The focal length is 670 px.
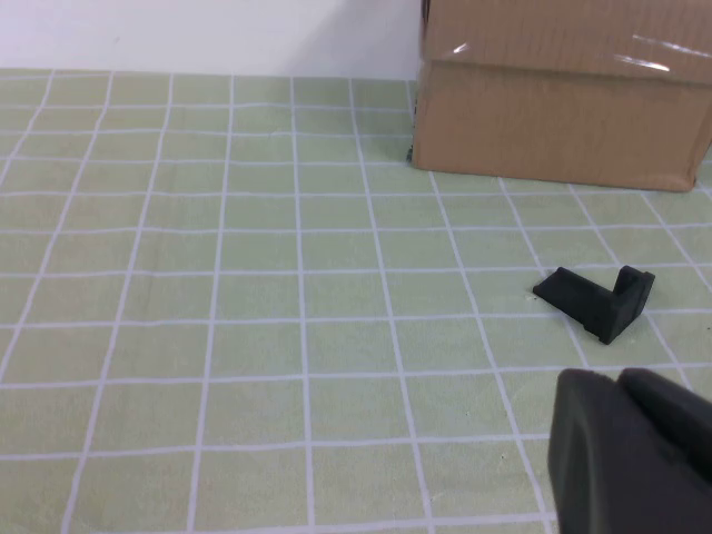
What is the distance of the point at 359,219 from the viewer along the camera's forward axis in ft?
1.448

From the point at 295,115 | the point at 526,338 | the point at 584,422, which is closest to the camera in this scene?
the point at 584,422

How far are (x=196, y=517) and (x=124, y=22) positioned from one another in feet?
1.390

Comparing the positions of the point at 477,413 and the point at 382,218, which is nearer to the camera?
the point at 477,413

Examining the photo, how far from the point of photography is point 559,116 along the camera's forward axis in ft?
1.469

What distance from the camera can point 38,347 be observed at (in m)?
0.344

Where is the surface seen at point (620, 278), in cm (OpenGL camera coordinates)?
(14.5, 0.2, -36.7)

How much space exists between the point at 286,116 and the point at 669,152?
0.281 metres

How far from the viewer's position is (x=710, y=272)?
0.416 m

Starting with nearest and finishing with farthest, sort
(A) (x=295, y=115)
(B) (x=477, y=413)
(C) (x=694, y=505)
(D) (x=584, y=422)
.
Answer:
1. (C) (x=694, y=505)
2. (D) (x=584, y=422)
3. (B) (x=477, y=413)
4. (A) (x=295, y=115)

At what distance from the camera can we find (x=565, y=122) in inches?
17.73

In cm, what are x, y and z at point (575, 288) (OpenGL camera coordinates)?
(12.6, -0.4, -38.2)

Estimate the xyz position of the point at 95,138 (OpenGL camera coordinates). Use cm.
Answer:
(-18.8, 10.5, -49.8)

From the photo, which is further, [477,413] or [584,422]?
[477,413]

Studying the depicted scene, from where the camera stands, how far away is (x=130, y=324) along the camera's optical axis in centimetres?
35.9

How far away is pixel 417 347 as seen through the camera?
35.7cm

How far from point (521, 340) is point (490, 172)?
16.2cm

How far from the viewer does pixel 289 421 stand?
1.041ft

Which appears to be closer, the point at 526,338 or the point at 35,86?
the point at 526,338

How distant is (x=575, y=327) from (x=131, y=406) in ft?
0.773

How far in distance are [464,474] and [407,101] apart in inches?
14.01

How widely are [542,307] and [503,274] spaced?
33 millimetres

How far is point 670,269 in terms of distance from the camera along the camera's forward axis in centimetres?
41.6
